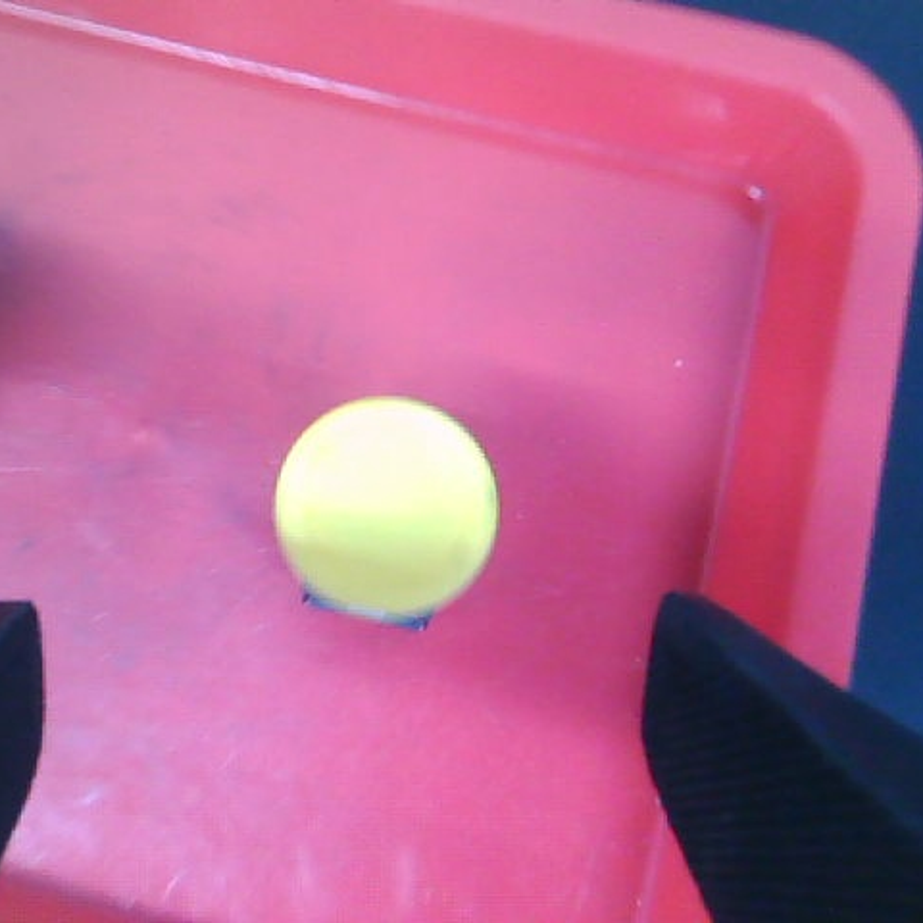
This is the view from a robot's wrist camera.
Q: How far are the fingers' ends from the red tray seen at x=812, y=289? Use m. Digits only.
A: 0.175
